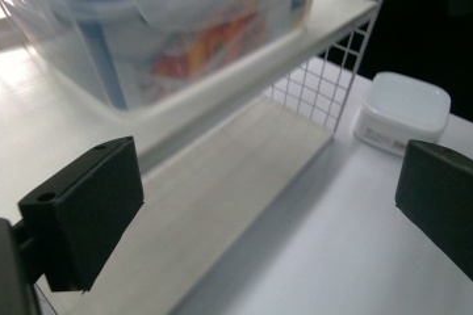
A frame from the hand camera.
[request] the small white box at (404, 110) how wide
Reply in plain English.
[reply] The span of the small white box at (404, 110) from edge to edge is 11 centimeters.
[request] How far off is the small white box at (404, 110) from whoever took this picture? Reply in plain English.
[reply] From the lens, the small white box at (404, 110) is about 40 centimeters away.
